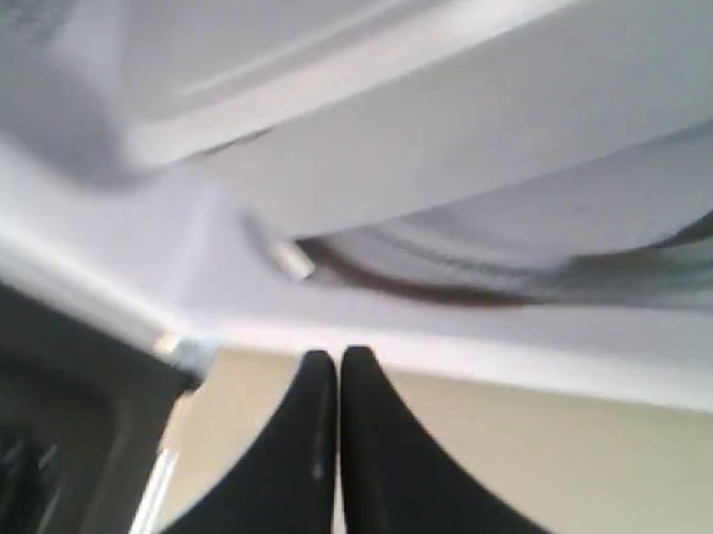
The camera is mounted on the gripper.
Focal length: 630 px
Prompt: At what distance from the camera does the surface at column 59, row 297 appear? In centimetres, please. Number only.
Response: 19.0

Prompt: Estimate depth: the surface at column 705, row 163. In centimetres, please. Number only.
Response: 16.8

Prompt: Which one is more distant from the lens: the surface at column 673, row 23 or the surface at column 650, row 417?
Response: surface at column 650, row 417

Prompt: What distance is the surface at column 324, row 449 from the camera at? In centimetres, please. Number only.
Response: 8.8

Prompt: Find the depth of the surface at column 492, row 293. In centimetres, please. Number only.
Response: 17.9

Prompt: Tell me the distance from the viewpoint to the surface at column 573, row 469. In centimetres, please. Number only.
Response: 19.2

